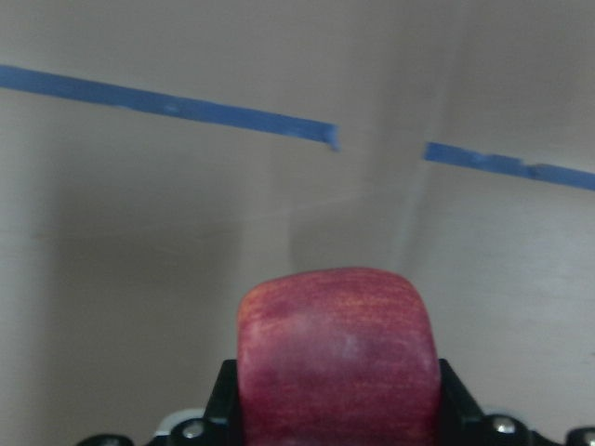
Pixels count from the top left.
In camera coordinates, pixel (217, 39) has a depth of 0.206 m.
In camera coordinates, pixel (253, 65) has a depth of 0.211 m.
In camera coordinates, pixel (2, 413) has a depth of 0.229 m.
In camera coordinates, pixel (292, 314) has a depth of 0.143 m.
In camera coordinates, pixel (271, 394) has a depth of 0.136 m.
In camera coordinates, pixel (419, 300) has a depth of 0.163 m.
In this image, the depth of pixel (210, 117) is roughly 0.213 m.
